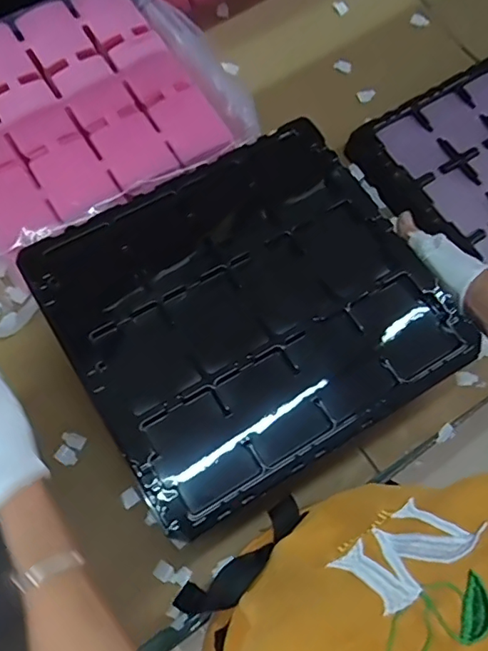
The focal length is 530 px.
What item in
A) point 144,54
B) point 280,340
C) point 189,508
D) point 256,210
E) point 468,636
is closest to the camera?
point 468,636

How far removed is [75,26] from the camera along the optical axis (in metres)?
0.65

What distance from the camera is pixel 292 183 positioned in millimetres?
583

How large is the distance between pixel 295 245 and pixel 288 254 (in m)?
0.01

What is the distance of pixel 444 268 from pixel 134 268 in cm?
31.8

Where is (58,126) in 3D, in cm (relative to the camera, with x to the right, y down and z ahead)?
(-21.7, -23.0, 61.4)

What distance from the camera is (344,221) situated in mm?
572

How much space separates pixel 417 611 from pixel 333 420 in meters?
0.27

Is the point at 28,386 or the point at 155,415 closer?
the point at 155,415

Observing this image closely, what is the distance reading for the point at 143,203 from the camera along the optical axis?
1.815ft

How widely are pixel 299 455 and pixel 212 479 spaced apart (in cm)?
8.3

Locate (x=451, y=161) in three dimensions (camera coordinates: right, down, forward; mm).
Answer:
(262, -206, 704)

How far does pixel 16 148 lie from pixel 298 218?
0.33 meters

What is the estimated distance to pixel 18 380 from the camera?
0.60m

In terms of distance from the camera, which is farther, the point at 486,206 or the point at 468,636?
the point at 486,206

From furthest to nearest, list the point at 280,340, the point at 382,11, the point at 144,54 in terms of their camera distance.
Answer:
1. the point at 382,11
2. the point at 144,54
3. the point at 280,340

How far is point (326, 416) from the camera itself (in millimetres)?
509

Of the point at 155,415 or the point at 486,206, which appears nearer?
the point at 155,415

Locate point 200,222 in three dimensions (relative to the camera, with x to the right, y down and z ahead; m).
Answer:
(-0.047, -0.109, 0.571)

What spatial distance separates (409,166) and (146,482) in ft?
1.79

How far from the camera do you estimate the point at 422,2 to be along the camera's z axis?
725 mm

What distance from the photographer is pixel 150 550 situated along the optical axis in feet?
1.85

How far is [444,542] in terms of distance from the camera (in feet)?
0.90
